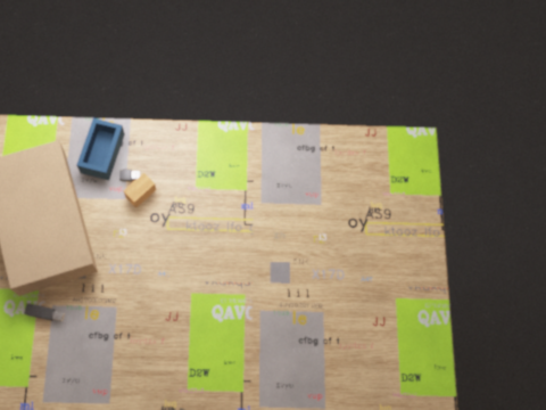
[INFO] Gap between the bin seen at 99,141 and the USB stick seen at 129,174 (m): 0.012
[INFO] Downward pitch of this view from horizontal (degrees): 71
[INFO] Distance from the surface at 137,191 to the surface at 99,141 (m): 0.116
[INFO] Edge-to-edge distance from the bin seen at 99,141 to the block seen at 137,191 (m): 0.038
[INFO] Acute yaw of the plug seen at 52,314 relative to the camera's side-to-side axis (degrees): 11
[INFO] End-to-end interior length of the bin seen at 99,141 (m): 0.068
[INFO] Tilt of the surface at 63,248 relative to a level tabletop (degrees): 0
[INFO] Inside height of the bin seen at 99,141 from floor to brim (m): 0.027
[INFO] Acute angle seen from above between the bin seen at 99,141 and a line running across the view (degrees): 77
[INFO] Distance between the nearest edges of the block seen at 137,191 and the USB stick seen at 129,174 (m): 0.006
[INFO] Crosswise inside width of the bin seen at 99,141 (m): 0.033
